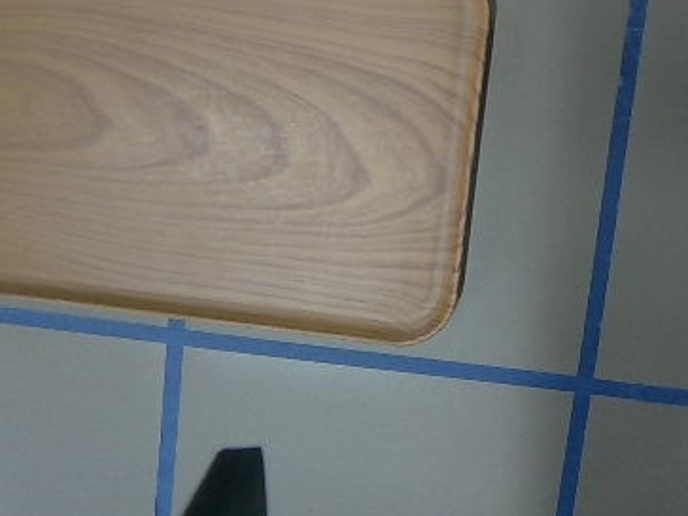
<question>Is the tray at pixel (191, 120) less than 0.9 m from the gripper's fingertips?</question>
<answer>yes</answer>
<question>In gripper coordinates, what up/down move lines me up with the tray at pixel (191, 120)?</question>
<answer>up by 0.037 m</answer>
